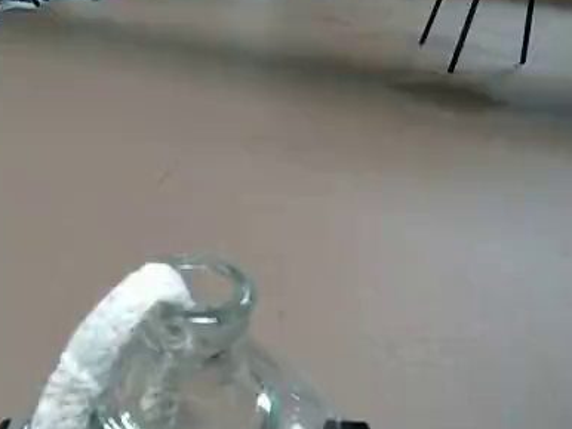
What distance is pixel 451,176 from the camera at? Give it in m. 0.382 m
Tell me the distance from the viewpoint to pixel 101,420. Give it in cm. 11.6 cm
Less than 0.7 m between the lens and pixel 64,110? yes
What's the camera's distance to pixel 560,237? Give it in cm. 33.3 cm
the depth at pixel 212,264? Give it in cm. 26.0 cm
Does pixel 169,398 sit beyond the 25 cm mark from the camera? no
